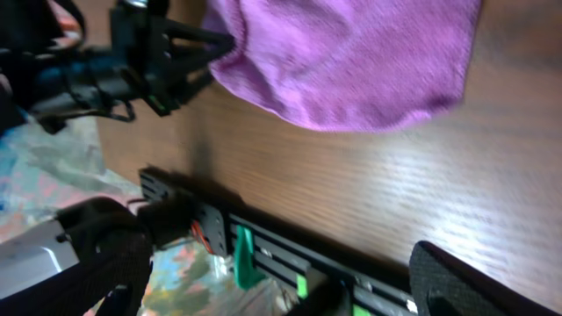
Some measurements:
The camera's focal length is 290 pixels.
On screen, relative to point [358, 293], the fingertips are higher.
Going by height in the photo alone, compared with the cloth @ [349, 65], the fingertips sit lower.
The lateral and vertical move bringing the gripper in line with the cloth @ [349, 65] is 0.052 metres to the right and 0.045 metres up.
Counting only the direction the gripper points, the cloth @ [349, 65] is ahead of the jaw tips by 0.149 metres.
